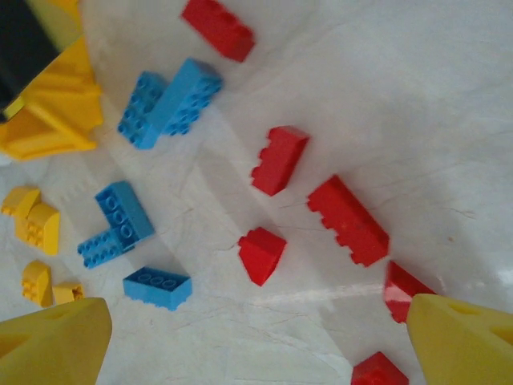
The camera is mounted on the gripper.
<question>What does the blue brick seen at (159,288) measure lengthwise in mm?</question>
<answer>close to 68 millimetres</answer>
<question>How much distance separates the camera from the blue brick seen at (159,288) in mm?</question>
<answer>Estimated at 305 millimetres.</answer>
